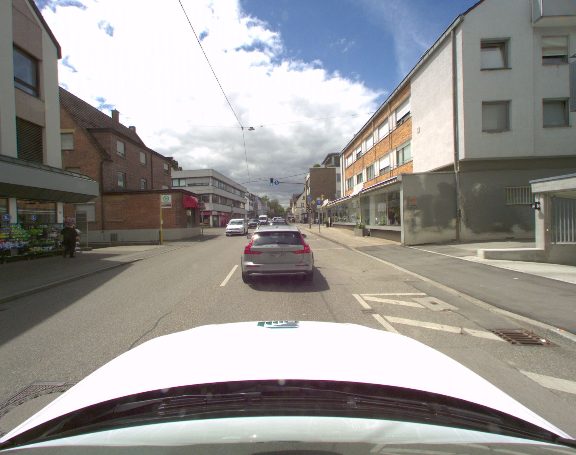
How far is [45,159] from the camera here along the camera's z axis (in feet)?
37.4

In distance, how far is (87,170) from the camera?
20.9 meters

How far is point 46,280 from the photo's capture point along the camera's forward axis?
7082 mm

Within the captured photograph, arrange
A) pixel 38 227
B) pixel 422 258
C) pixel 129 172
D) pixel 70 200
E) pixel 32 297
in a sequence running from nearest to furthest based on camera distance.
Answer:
pixel 32 297 < pixel 422 258 < pixel 38 227 < pixel 70 200 < pixel 129 172

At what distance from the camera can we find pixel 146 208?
21.1 meters

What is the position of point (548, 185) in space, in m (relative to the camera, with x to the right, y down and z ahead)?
(8.10, -1.28, 8.47)

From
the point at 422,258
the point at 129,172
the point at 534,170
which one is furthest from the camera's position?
the point at 129,172

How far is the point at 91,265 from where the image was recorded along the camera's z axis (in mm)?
9429

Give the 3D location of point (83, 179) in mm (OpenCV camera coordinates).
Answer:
(-10365, -2385, 12466)

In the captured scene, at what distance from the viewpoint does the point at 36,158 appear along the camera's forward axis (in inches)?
436

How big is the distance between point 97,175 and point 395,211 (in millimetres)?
23360

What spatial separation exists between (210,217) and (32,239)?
44.2 metres

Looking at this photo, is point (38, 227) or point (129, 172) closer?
point (38, 227)

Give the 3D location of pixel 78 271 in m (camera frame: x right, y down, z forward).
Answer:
(-7.11, 1.47, 8.38)

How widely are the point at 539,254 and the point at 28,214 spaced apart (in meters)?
20.0

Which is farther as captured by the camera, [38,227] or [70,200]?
[70,200]

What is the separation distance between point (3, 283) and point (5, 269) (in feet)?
7.73

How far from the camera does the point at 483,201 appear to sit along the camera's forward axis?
1262cm

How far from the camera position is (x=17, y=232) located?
9.60 m

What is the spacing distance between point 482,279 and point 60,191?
15.8 meters

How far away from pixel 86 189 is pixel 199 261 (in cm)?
770

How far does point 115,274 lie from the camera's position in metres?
8.20

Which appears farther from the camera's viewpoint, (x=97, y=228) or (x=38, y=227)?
(x=97, y=228)
